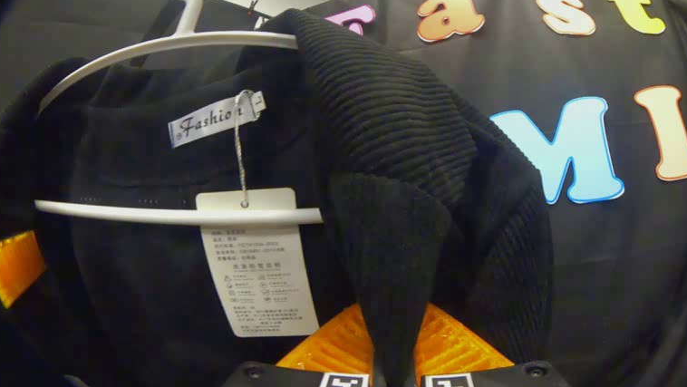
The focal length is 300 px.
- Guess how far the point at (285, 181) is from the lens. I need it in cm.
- 13.4 centimetres
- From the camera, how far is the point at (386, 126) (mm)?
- 91 millimetres
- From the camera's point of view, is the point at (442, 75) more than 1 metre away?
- no
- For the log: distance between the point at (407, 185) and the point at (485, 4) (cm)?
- 99.0 centimetres
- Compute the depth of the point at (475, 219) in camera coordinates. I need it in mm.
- 111 millimetres
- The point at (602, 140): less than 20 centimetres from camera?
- no
